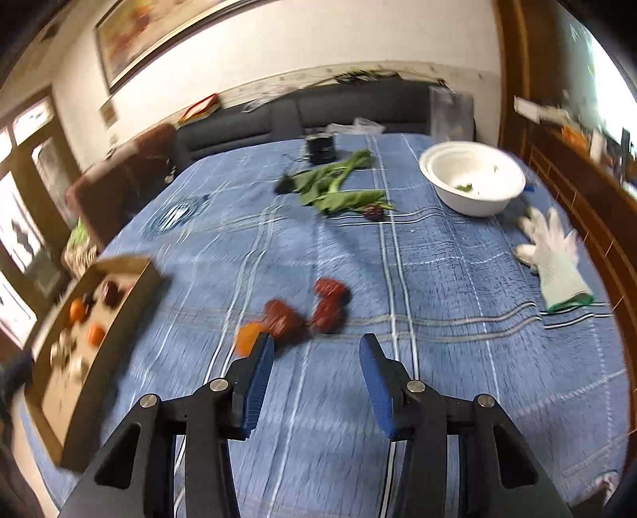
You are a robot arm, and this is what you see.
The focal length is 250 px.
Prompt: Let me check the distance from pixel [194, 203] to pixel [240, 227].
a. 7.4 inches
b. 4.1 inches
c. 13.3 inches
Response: a

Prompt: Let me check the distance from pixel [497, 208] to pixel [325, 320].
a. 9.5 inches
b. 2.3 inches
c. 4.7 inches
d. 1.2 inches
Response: a

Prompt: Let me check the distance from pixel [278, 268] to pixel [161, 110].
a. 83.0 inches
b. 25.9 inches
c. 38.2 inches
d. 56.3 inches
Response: a

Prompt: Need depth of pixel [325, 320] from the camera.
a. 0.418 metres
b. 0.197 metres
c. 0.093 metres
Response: b

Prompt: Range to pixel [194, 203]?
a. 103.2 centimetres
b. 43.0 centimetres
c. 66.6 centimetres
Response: b

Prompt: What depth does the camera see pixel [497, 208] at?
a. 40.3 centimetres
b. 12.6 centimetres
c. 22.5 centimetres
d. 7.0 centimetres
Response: c

